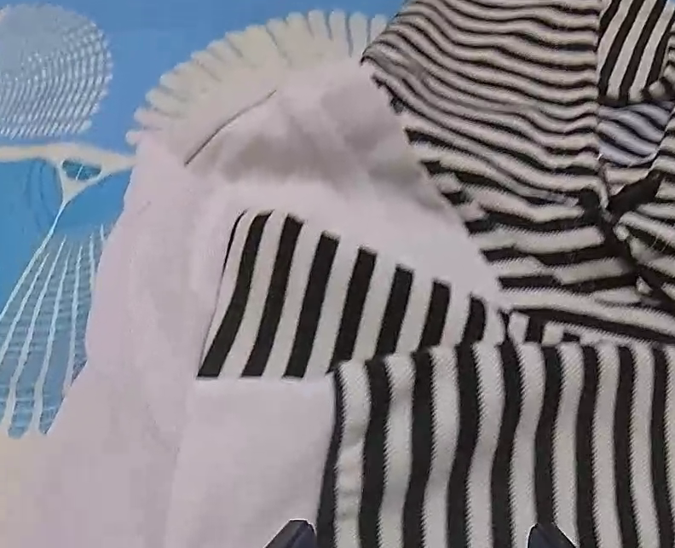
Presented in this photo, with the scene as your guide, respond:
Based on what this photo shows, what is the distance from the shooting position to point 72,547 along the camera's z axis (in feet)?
0.659

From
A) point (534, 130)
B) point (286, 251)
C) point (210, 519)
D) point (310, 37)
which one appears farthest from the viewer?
point (310, 37)

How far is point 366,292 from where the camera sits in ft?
0.785

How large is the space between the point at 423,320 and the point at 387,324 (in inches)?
0.53

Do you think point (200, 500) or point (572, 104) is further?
point (572, 104)

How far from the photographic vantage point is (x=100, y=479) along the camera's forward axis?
21.2 centimetres

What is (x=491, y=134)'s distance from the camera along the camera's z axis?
0.305 m

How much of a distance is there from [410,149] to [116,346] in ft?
0.500

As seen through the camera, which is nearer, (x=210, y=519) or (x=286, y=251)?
(x=210, y=519)

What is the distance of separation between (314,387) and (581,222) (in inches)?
5.49

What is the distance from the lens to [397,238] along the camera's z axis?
27.9 centimetres

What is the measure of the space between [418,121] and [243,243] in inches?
3.99

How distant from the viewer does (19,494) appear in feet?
0.742

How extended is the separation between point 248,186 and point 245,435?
0.122 metres

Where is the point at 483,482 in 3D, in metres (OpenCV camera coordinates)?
(0.048, 0.070, 0.200)

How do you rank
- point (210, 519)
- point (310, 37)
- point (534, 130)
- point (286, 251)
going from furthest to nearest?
point (310, 37) → point (534, 130) → point (286, 251) → point (210, 519)

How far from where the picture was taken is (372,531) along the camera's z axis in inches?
7.68

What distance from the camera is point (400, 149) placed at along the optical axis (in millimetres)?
285

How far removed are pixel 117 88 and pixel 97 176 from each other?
75mm

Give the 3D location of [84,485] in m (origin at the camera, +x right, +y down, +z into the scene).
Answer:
(-0.095, 0.073, 0.211)

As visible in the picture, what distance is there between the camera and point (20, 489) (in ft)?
0.746

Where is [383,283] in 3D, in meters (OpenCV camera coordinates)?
(0.017, 0.004, 0.240)

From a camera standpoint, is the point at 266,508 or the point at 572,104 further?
the point at 572,104
